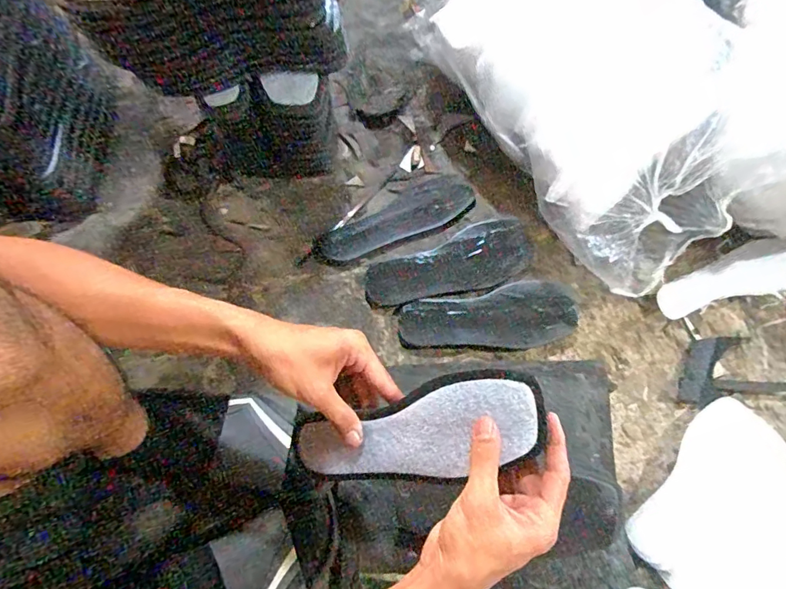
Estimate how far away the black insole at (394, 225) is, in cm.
65.9
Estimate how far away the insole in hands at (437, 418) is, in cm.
38.4
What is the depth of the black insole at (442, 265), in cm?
61.9
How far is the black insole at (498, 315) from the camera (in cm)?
60.4
